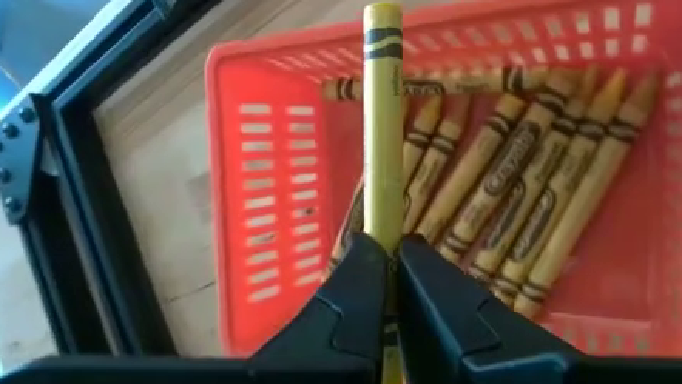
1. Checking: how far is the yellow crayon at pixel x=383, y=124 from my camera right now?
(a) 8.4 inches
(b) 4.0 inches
b
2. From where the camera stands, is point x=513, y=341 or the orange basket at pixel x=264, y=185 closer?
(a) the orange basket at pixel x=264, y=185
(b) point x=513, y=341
b
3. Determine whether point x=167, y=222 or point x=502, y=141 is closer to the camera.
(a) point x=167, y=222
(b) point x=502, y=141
b
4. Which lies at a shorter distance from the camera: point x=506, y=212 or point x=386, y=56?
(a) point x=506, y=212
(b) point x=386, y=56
b
